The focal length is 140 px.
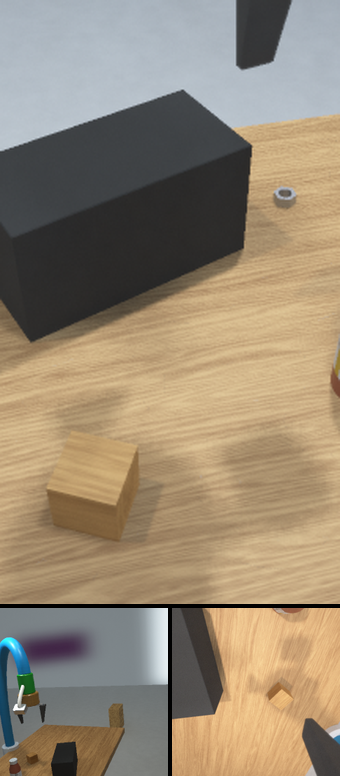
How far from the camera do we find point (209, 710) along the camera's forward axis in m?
0.253

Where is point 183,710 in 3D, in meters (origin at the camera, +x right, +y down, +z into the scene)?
(-0.129, 0.032, 0.250)

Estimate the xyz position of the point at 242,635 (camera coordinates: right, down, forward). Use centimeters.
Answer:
(-2.8, -11.4, 28.3)

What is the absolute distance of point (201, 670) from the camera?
8.74 inches

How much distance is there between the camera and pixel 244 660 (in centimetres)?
30.8

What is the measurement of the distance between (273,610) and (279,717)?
0.829 feet

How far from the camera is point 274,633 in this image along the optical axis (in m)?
0.284

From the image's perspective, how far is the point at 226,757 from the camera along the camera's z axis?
0.456 m

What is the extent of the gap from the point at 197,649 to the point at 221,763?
39.6cm

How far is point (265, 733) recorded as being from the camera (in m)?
0.411

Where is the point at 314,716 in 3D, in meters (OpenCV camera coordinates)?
(0.159, 0.067, 0.387)

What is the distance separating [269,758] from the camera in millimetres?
463

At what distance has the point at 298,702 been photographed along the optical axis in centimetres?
36.4

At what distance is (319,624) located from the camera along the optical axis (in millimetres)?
279
